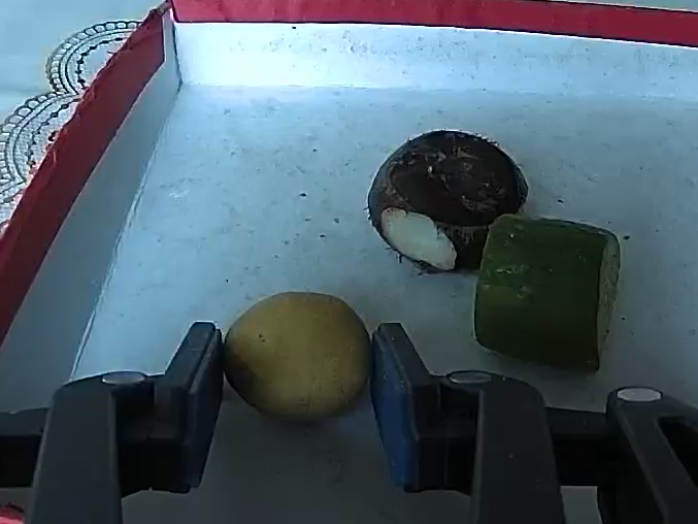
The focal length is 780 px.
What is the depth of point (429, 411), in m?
0.104
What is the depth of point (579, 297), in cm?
15.5
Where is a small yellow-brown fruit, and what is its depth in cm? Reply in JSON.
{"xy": [296, 353], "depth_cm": 14.4}
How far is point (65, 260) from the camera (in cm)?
18.6
